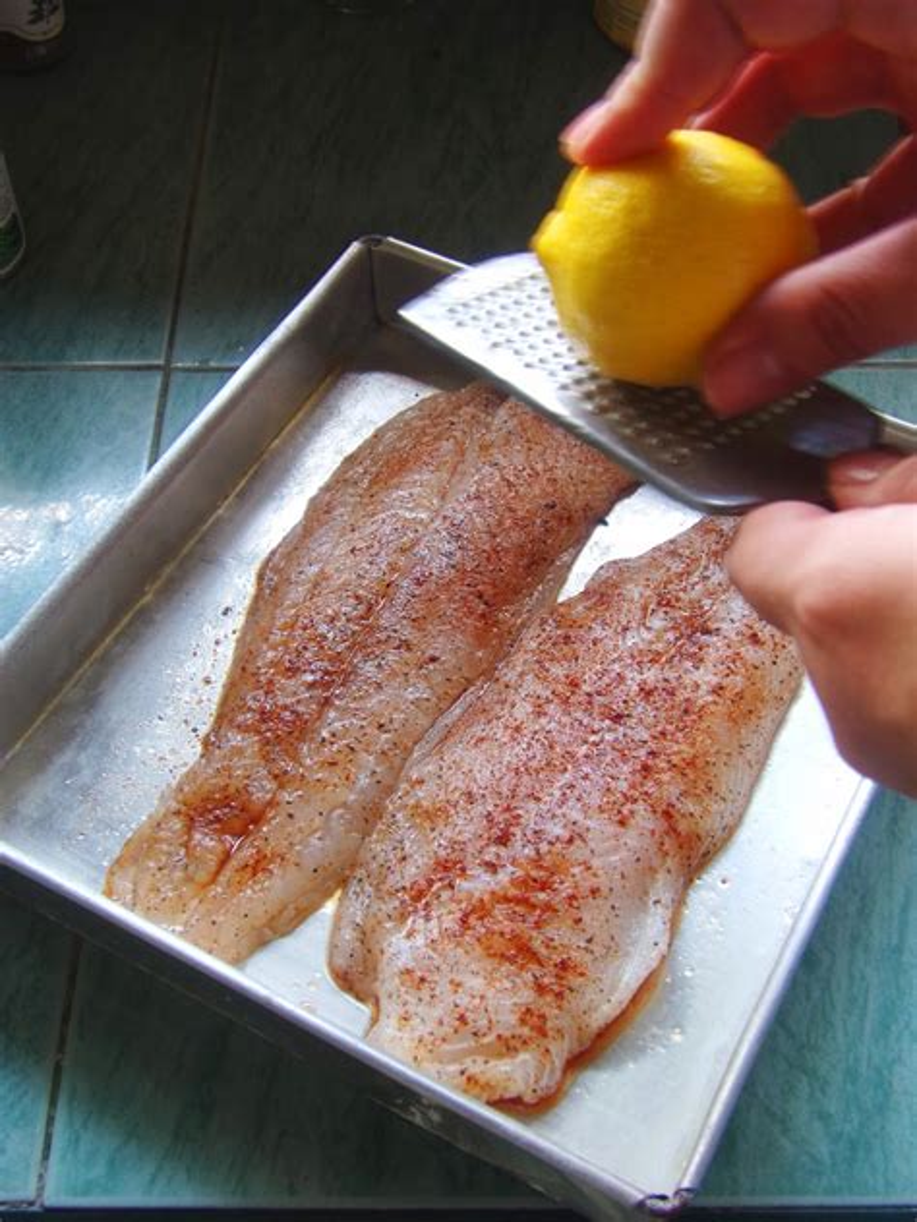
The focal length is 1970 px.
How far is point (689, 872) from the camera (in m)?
0.516
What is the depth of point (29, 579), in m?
0.602
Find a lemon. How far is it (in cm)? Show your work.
Pixel: (668, 252)
Opposite edges: (563, 325), (782, 171)
Apparent size = sqrt((782 - 563)^2 + (325 - 171)^2) = 268 px
Physical size: about 6.1 cm
Distance = focal length * physical size / apparent size = 1970 * 6.1 / 268 = 44.8 cm
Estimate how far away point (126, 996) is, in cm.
51.8
